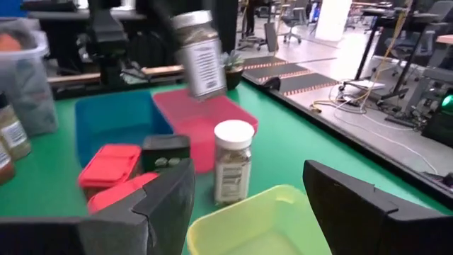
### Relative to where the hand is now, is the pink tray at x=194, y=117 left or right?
Looks like left.

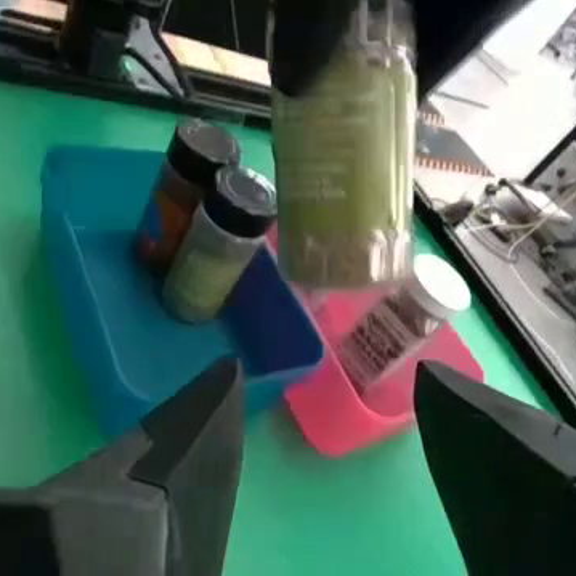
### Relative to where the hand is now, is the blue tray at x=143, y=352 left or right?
Looks like left.

